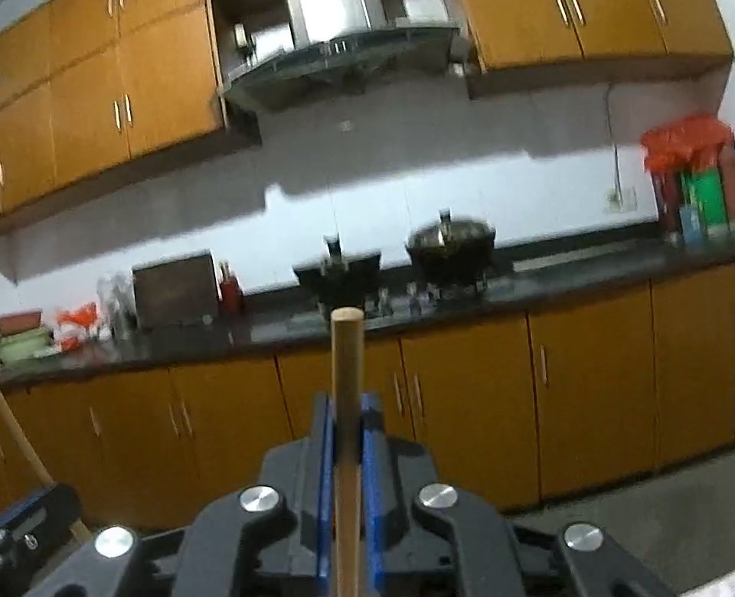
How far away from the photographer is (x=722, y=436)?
4.234 feet

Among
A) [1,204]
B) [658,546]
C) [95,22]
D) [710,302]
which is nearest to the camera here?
[658,546]

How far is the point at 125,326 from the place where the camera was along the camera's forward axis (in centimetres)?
197.9

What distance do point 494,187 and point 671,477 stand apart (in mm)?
1322

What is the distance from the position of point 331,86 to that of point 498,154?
716 mm

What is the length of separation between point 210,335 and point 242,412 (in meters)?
0.34

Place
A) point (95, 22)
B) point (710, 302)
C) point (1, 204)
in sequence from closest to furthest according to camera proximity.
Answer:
point (710, 302), point (95, 22), point (1, 204)

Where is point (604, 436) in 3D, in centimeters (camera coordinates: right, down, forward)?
(76.7, 44.5, 133.7)

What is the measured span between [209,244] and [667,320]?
1804mm

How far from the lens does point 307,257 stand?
6.328 ft

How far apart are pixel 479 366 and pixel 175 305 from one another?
1.33 m

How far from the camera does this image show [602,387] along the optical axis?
1.31 meters

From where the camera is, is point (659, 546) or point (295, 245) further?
point (295, 245)

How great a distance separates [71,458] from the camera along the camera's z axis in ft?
5.17

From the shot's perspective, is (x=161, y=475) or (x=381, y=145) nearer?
(x=161, y=475)

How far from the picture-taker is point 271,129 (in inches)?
73.99

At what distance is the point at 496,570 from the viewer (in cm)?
6.2

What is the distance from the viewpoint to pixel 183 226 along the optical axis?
1.98 meters

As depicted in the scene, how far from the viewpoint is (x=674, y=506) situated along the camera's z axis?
1.20 m

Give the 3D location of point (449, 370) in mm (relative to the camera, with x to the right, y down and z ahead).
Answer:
(239, 209, 1355)

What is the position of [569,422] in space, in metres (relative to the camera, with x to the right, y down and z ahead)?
(0.632, 0.385, 1.341)

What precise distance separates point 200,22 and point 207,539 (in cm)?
185.5

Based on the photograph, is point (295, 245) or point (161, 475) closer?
point (161, 475)
